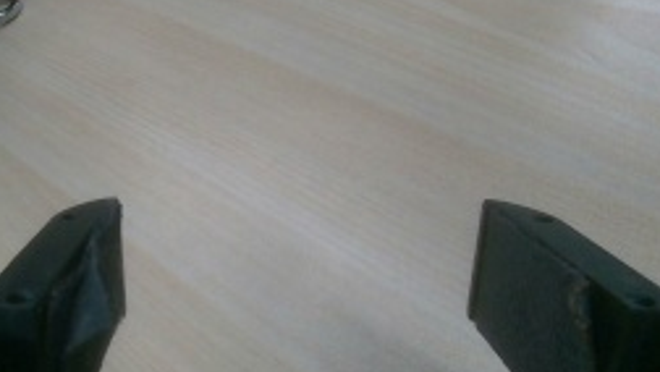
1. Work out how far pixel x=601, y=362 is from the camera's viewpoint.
Approx. 7.6cm
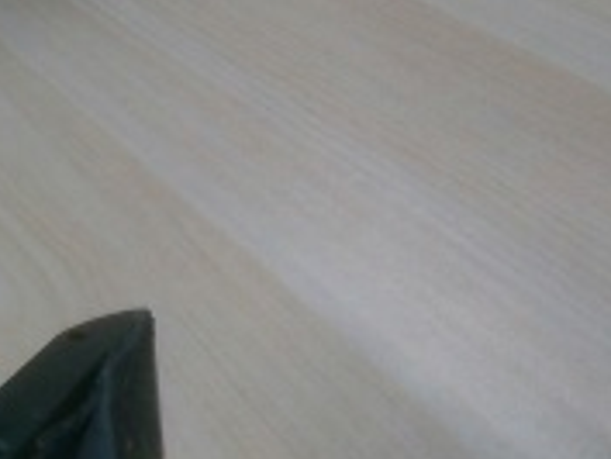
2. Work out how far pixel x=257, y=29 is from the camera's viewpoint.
Approx. 21.3cm
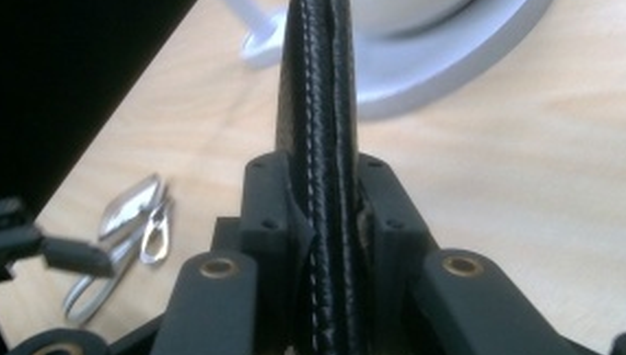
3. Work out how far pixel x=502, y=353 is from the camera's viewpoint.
Approx. 5.8cm
